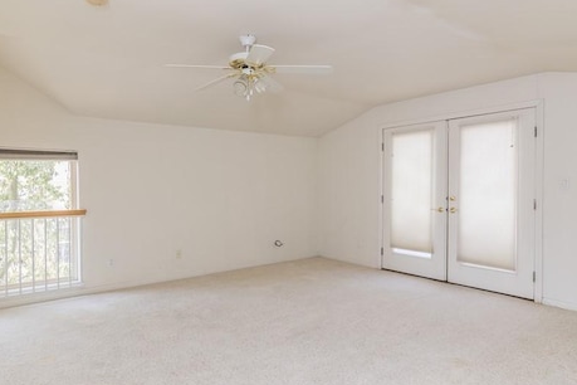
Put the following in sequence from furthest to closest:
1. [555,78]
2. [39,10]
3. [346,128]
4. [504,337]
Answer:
[346,128] > [555,78] > [504,337] > [39,10]

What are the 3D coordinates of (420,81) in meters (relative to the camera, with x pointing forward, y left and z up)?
(4.44, -1.44, 1.23)

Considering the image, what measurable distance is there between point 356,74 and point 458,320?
8.29ft

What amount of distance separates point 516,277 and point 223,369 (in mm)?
3377

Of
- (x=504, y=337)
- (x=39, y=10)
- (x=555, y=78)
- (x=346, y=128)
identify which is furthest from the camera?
(x=346, y=128)

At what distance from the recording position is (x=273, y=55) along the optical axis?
11.3 feet

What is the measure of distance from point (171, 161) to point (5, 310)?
7.81 ft

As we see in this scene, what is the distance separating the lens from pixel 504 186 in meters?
4.54

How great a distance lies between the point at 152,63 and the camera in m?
3.56

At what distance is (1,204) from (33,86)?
1.26 metres

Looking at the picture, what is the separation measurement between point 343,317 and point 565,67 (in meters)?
3.11

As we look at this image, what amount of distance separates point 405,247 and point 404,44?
9.93 feet

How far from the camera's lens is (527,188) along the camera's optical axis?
14.3 ft

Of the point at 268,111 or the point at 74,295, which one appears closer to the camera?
the point at 74,295

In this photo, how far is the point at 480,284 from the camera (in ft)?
15.5

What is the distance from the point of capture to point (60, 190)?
421cm

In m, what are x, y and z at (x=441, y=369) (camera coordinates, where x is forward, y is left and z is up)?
(2.77, -1.00, -1.17)

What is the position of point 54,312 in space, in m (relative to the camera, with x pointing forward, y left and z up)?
(3.65, 2.24, -1.14)

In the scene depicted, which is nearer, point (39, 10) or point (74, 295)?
point (39, 10)

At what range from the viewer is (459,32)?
9.82 ft

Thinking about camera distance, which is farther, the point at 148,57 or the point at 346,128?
the point at 346,128

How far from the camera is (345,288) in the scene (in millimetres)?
4697

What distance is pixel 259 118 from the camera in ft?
17.7
